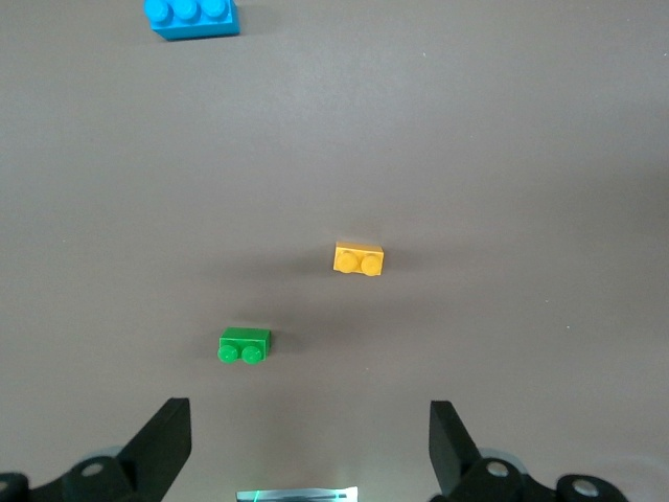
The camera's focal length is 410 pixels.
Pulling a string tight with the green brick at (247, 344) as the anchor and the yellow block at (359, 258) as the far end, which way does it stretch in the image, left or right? right
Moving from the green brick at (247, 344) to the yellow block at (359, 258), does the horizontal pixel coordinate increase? yes
